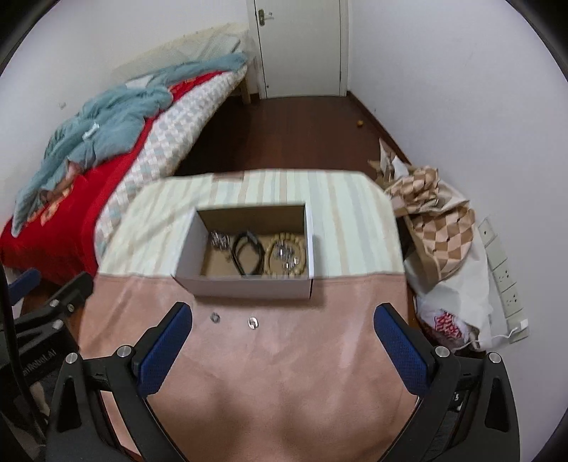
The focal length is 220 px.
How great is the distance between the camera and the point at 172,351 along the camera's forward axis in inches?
3.09

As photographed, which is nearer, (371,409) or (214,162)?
(371,409)

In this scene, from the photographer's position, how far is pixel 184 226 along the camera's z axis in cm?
39.9

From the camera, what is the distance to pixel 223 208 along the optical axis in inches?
12.84

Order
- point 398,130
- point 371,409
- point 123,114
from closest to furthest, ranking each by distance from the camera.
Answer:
point 371,409 < point 123,114 < point 398,130

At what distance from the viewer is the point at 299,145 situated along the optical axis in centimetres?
135.0

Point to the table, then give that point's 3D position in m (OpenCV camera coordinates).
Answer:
(284, 391), at (0.002, 0.190, 0.232)

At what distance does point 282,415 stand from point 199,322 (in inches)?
6.95

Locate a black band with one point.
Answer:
(246,256)

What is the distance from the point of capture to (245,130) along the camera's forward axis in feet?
5.021

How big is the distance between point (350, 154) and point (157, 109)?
112.2 cm

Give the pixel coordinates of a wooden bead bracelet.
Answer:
(287, 257)

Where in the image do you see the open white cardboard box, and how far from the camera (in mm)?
(248, 286), 268 mm

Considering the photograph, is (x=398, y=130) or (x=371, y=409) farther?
(x=398, y=130)

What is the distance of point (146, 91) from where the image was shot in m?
0.729

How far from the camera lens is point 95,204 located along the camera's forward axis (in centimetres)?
39.8

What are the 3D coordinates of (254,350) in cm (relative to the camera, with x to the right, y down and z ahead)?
(-3.7, 14.6, 26.6)

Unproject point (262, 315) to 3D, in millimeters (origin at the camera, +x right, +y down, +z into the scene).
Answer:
(-28, 103, 295)

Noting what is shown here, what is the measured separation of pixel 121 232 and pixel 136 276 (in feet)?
0.474

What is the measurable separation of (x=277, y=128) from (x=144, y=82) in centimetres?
147.0

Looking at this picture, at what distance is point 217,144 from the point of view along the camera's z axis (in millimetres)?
1446
